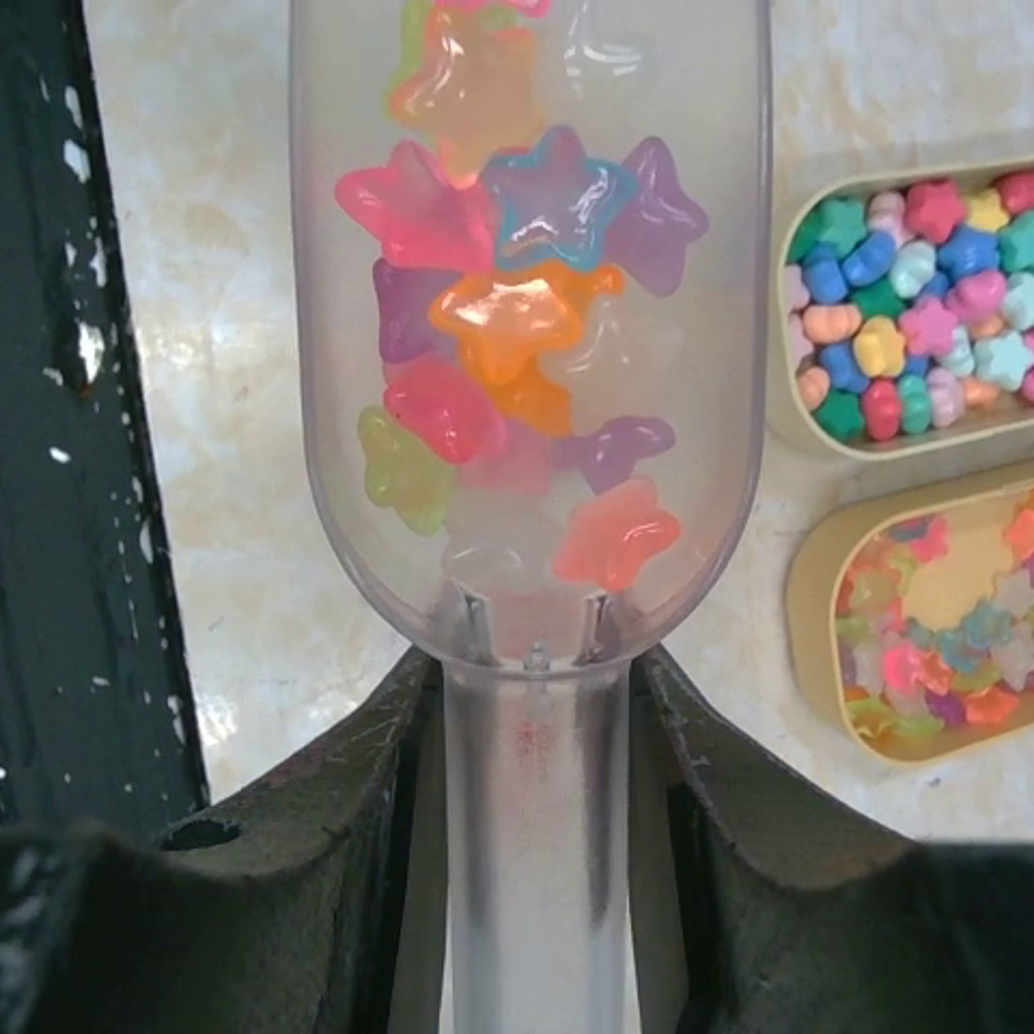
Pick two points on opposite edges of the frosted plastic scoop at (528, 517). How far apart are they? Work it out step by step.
Actual size ~ 5.5 cm
Edges: (322, 517), (744, 517)
Apparent size = 744 - 322 = 422 px
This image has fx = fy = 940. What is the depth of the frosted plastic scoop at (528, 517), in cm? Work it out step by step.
Distance from the camera = focal length * actual size / apparent size = 940 * 5.5 / 422 = 12.3 cm
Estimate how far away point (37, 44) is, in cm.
29.1
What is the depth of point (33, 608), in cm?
31.0
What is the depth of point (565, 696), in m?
0.120
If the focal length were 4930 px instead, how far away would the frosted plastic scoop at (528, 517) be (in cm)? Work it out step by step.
Distance from the camera = focal length * actual size / apparent size = 4930 * 5.5 / 422 = 64.3 cm
